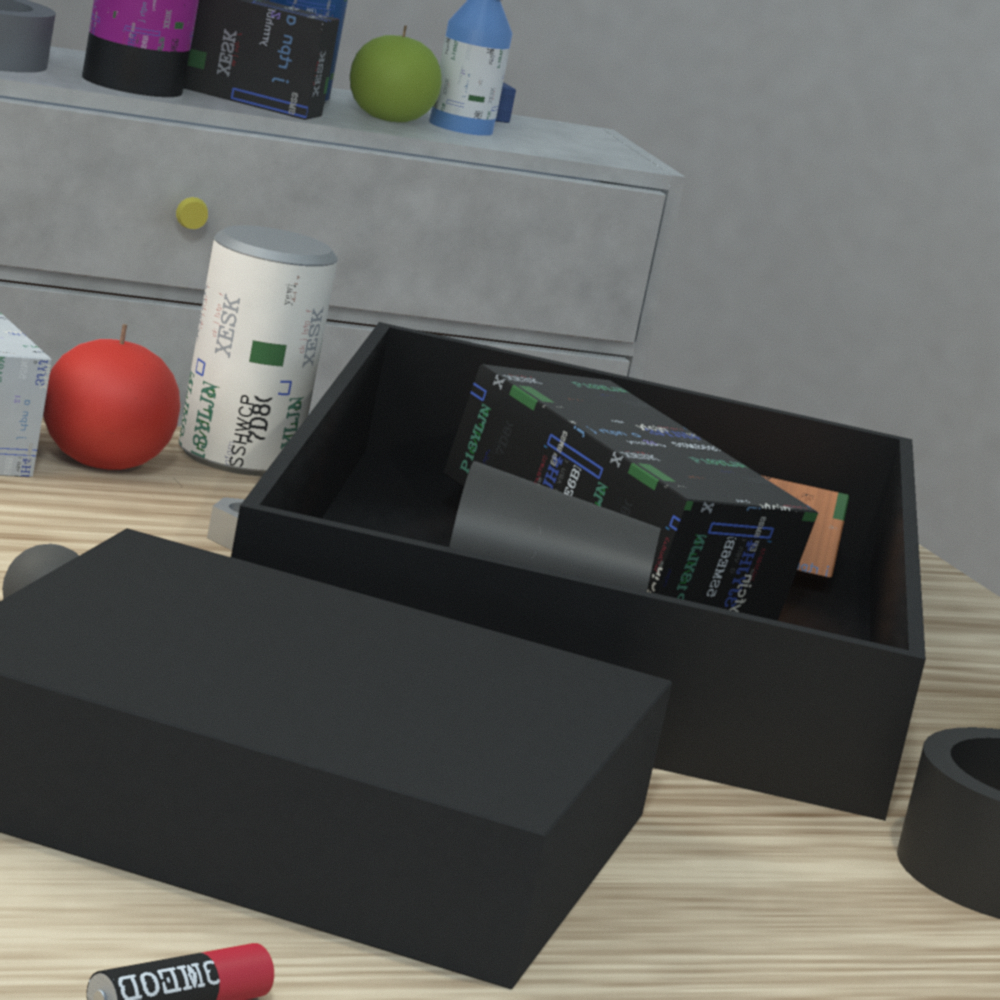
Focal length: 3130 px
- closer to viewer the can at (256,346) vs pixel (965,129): the can at (256,346)
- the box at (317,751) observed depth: 1.13m
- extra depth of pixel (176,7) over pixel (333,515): 1.05m
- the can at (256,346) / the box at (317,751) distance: 0.54m
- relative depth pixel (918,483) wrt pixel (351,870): 2.84m
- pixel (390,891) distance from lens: 1.11m
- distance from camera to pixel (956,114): 3.86m
